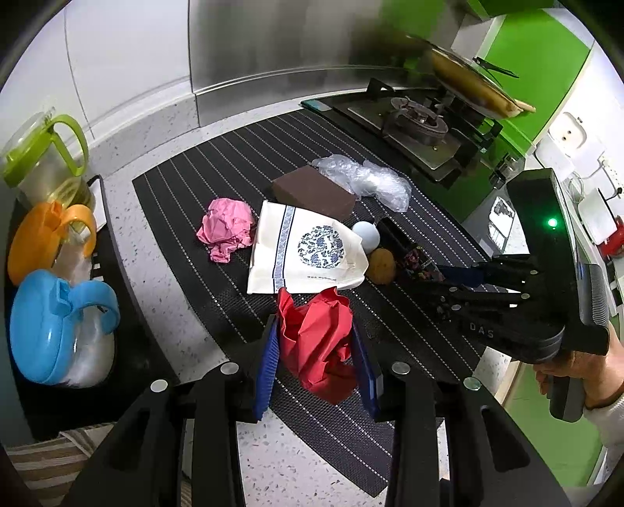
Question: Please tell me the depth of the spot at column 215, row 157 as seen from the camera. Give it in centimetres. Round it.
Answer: 27 centimetres

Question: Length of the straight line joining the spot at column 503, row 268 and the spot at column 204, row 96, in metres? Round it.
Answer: 0.42 metres

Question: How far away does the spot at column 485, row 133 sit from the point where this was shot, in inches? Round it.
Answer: 20 inches

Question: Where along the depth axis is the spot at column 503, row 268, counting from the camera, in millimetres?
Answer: 161 millimetres

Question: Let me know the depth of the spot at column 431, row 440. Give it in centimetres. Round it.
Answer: 4 centimetres

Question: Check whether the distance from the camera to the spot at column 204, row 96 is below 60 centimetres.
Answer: yes

